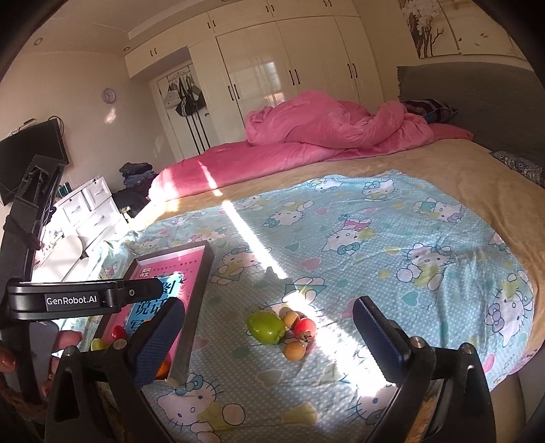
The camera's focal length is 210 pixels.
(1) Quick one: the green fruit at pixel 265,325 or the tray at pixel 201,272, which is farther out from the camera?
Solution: the tray
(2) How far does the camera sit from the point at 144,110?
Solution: about 7.4 feet
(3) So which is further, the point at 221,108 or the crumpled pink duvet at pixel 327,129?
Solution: the point at 221,108
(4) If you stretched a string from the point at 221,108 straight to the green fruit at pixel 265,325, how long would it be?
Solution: about 9.0 feet
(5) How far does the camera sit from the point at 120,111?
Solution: about 5.8 feet
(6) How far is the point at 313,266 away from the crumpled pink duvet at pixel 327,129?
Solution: about 1.8 feet
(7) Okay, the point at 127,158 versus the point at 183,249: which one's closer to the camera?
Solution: the point at 183,249
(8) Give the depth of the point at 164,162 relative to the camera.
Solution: about 9.2 feet
